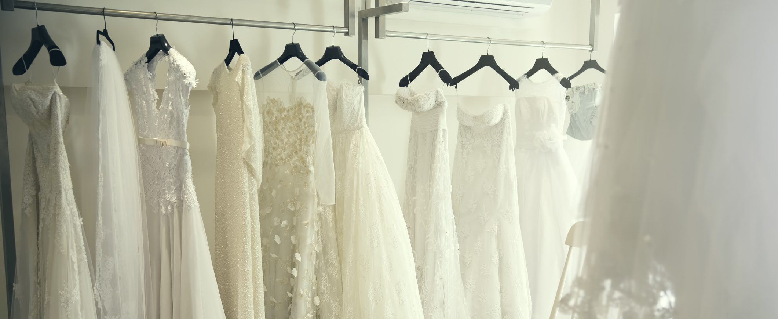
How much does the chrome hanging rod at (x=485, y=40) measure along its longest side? 4.3 ft
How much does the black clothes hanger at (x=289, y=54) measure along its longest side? 1.2 ft
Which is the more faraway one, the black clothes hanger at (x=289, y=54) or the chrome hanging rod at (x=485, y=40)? the chrome hanging rod
